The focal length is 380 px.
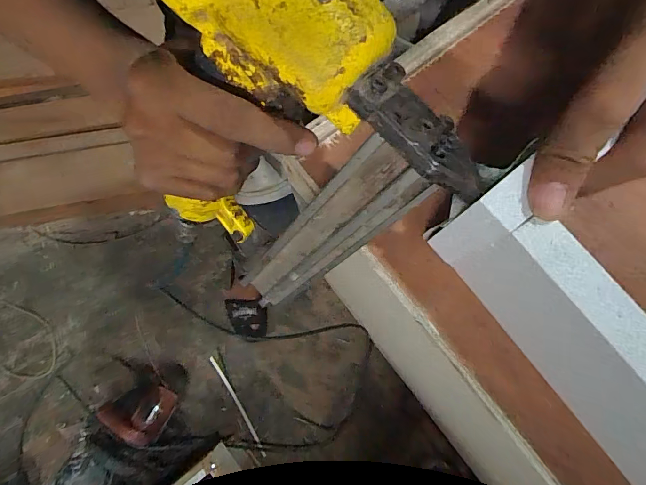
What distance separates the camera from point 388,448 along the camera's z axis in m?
1.030

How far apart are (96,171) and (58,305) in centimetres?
61.7

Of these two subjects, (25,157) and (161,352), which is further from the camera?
(25,157)

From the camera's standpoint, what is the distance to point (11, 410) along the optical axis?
1.071 metres

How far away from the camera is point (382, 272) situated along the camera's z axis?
9.66 inches

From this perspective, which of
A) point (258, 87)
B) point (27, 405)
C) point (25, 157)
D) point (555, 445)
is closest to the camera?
point (258, 87)

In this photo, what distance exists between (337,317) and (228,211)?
901 millimetres

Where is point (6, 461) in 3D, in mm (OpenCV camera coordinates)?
(-905, 626, 1029)

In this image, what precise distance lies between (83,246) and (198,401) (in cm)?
63.3

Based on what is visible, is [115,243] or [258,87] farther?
[115,243]

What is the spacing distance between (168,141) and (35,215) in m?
1.377

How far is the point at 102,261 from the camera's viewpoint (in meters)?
1.193

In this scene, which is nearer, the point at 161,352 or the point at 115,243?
the point at 161,352

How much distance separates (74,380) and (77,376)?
0.039 ft

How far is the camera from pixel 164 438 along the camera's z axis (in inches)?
39.30

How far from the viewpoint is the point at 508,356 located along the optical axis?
229 mm

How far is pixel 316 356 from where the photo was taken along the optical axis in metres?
1.130

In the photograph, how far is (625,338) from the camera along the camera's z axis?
14.4 centimetres

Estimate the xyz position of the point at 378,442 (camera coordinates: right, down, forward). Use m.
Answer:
(0.151, 0.547, 1.036)

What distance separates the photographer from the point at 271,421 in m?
1.067

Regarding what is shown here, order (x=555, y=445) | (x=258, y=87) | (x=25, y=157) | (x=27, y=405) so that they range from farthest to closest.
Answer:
(x=25, y=157) > (x=27, y=405) > (x=555, y=445) > (x=258, y=87)

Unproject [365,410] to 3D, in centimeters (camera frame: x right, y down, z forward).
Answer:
(11.9, 47.6, 107.4)
